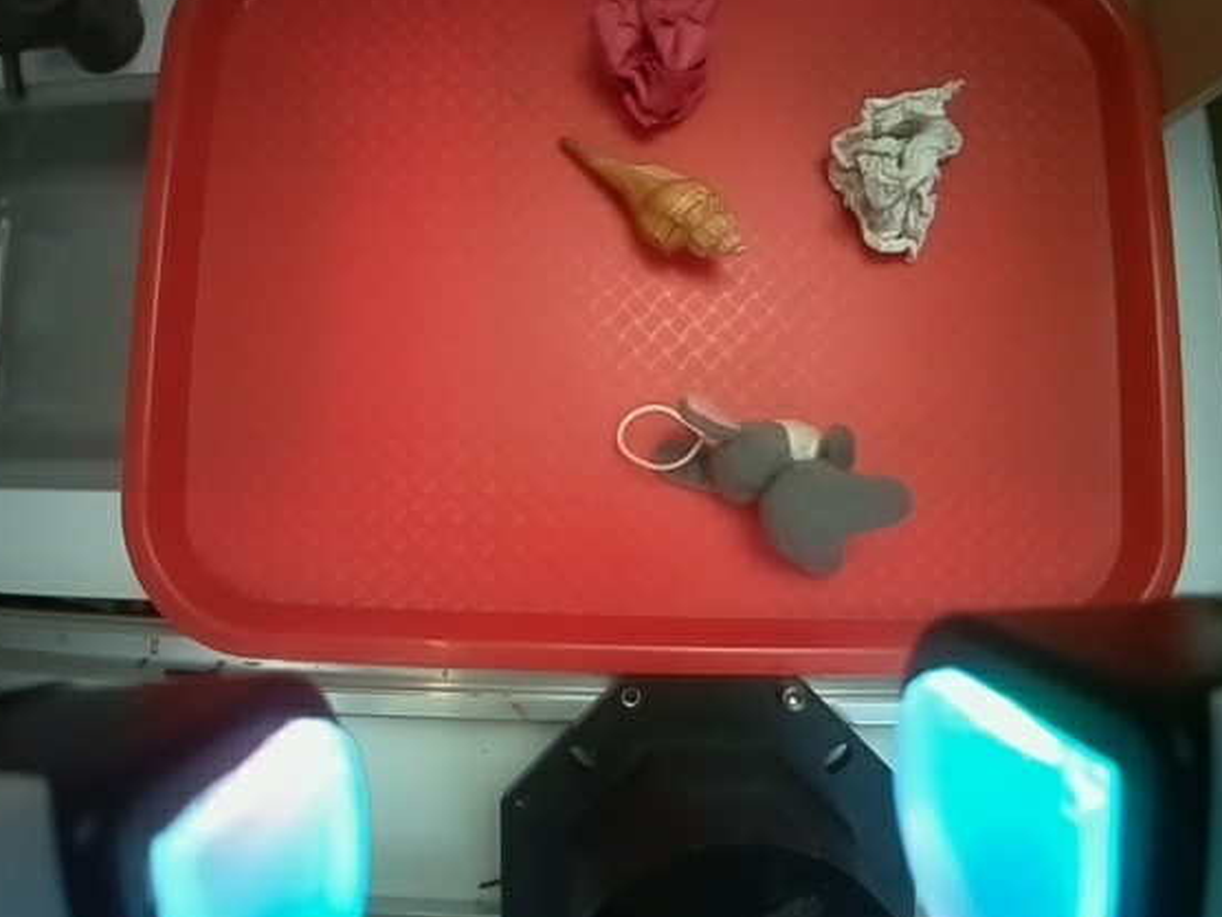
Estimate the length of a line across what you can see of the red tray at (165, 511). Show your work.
Real size ~ 40.2 cm
Edges: (136, 279), (1175, 306)
Apparent size = sqrt((1175 - 136)**2 + (306 - 279)**2) = 1039 px
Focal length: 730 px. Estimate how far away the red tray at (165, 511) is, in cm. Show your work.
Depth = focal length * real size / apparent size = 730 * 40.2 / 1039 = 28.2 cm
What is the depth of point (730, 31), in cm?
29.0
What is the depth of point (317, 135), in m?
0.282
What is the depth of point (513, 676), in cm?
26.8
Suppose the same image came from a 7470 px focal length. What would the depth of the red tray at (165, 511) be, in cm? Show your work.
Depth = focal length * real size / apparent size = 7470 * 40.2 / 1039 = 289.0 cm
